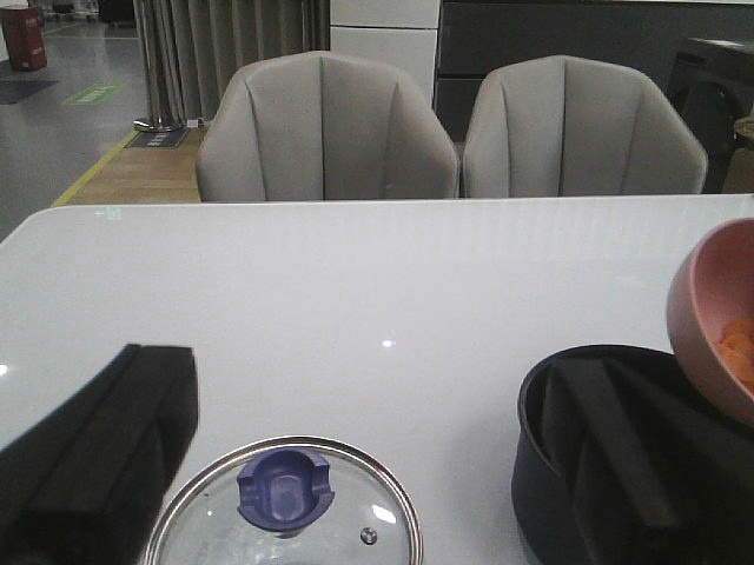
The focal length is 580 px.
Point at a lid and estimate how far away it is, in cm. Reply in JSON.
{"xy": [286, 500], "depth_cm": 34.7}
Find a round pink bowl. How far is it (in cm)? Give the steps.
Location: (710, 294)
Edge pixels: (710, 232), (710, 400)
Size in the image = 400 - 232 = 168 px
Real size ≈ 9.8 cm
Distance = focal length × real size / size in the image = 580 × 9.8 / 168 = 33.8 cm
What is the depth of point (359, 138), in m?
1.136
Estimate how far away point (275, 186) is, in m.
1.123
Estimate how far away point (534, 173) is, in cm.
119.9
